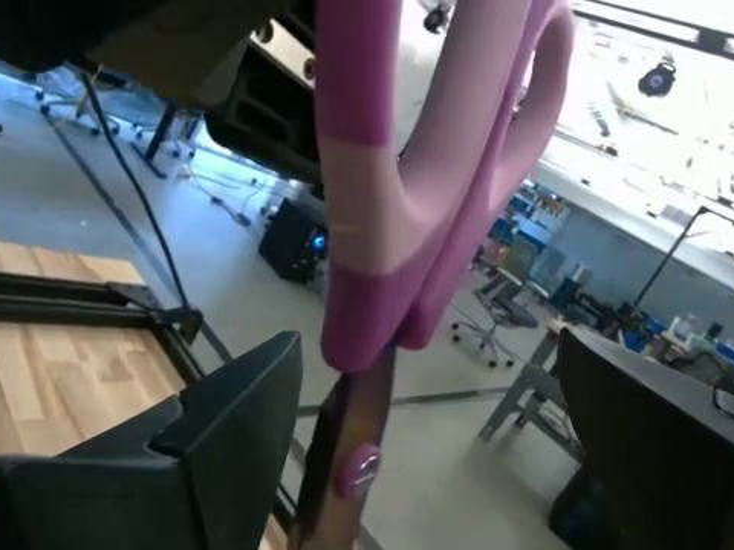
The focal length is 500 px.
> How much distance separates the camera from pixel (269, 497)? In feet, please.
Roughly 0.3 feet
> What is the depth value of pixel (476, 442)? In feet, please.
Roughly 9.9 feet
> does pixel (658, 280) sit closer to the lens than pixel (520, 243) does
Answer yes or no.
Yes
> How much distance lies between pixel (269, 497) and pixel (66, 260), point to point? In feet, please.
Roughly 2.4 feet
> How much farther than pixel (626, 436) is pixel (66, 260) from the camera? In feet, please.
Roughly 2.1 feet
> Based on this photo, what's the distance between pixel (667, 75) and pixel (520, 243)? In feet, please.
Roughly 6.0 feet
